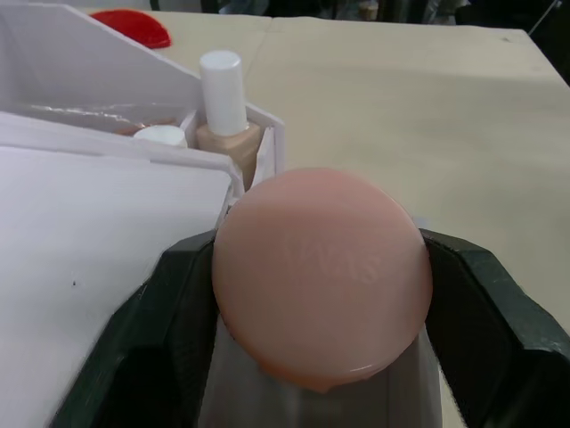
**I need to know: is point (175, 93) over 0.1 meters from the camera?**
Yes.

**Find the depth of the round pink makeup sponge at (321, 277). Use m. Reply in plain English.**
The camera is separated from the round pink makeup sponge at (321, 277) by 0.082 meters.

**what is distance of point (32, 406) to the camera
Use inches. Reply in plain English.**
Looking through the camera, point (32, 406) is about 3.1 inches away.

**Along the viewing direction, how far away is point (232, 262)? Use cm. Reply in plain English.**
In camera coordinates, point (232, 262) has a depth of 8.4 centimeters.

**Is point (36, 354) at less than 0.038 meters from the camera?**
No.

